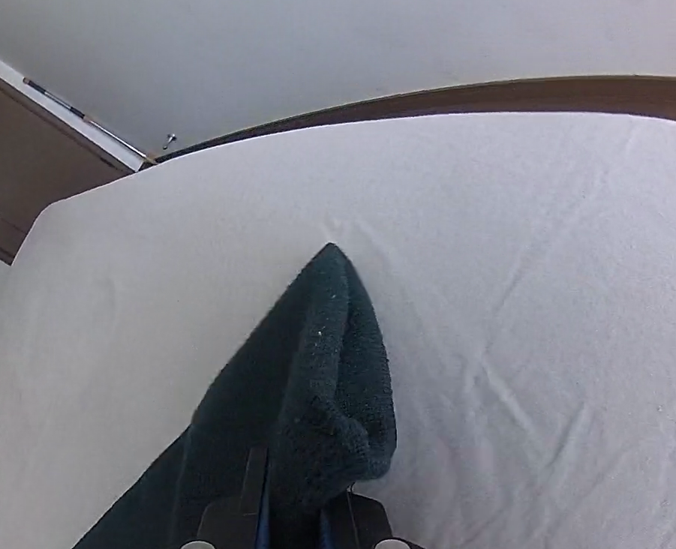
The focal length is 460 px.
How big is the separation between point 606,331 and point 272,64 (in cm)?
144.2

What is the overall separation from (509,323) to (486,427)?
0.132 feet

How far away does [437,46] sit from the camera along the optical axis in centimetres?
104.8

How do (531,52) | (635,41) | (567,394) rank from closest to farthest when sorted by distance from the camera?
(567,394), (635,41), (531,52)

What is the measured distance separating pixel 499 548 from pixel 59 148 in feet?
9.365

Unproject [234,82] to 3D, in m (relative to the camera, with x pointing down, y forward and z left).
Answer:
(-0.690, 1.534, 0.347)

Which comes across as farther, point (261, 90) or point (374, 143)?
point (261, 90)

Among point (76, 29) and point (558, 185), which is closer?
point (558, 185)

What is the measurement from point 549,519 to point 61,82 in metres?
2.585

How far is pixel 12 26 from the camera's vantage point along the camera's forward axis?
5.212ft

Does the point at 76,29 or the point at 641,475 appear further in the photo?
the point at 76,29

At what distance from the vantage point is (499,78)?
104.7cm

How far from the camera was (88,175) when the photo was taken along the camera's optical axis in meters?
2.440

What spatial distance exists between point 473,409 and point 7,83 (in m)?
2.876

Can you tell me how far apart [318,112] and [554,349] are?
1492mm

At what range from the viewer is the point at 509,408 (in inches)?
5.80

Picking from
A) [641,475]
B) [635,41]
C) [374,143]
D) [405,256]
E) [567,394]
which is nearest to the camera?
[641,475]

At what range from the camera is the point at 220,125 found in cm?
184.9

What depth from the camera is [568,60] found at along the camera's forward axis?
2.927 ft

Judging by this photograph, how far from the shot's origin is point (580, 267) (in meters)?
0.161

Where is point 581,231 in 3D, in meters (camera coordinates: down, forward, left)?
(-0.020, 0.168, -0.097)

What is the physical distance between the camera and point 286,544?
4.15 inches

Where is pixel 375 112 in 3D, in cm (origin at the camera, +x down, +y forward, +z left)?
(-50.0, 138.0, -12.1)
